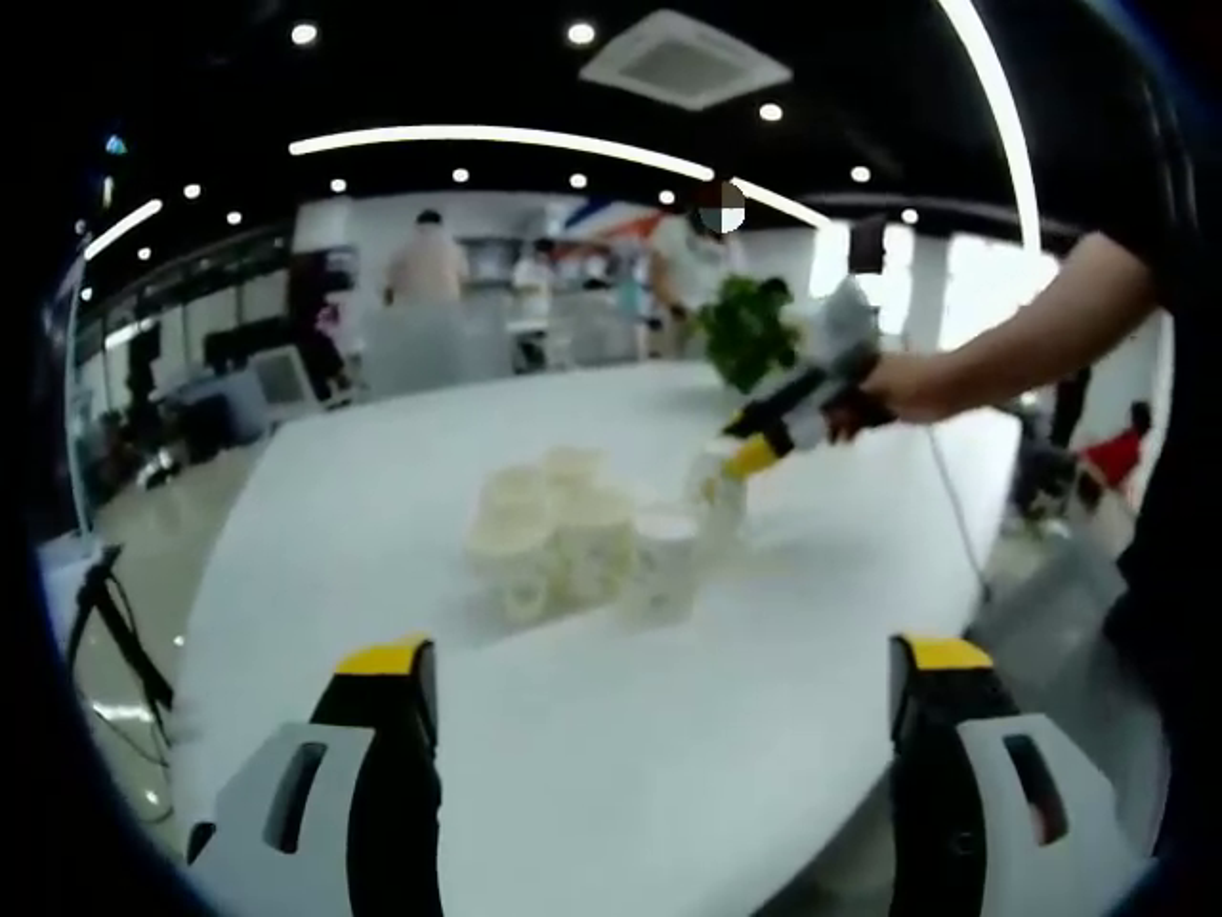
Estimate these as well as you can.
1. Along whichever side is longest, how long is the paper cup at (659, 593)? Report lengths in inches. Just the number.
3.9
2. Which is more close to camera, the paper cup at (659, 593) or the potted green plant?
paper cup
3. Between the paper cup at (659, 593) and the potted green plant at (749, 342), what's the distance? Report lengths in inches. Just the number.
24.5
